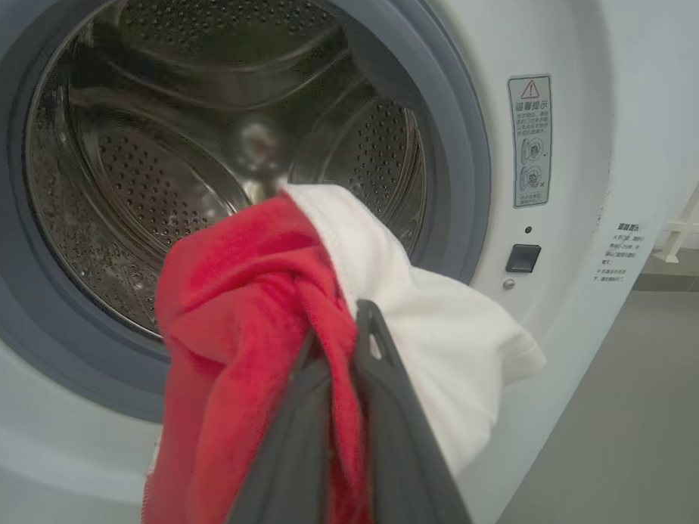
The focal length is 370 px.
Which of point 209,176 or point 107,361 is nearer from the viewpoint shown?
point 107,361

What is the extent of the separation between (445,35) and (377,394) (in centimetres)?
19.3

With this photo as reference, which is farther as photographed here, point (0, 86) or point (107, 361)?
point (107, 361)

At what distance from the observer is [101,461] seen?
301 mm

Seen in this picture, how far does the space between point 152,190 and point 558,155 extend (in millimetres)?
488

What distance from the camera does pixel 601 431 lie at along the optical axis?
0.736m

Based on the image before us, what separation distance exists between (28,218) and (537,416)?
1.457 feet

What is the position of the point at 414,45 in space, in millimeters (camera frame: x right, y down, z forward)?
(34, -112, 186)

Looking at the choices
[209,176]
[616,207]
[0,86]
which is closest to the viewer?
[0,86]

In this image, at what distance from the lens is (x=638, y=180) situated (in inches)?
9.26

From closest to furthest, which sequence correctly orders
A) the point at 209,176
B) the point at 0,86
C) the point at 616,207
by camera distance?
1. the point at 0,86
2. the point at 616,207
3. the point at 209,176

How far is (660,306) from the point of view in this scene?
1.204 m

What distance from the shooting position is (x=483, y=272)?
27.5 centimetres

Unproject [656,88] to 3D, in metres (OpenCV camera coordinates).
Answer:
(0.180, -0.102, 0.206)

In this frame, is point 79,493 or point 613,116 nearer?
point 613,116

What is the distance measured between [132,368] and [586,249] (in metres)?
0.354

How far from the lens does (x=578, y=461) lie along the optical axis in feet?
2.183

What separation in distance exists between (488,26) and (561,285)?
18.9cm

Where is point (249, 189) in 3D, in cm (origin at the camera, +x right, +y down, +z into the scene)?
(-14.7, -10.7, 54.1)

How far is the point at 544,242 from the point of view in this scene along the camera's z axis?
0.883 ft

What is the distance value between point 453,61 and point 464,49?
11 millimetres

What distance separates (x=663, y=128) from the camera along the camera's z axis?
22.0 centimetres

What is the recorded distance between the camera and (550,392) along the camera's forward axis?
329 mm
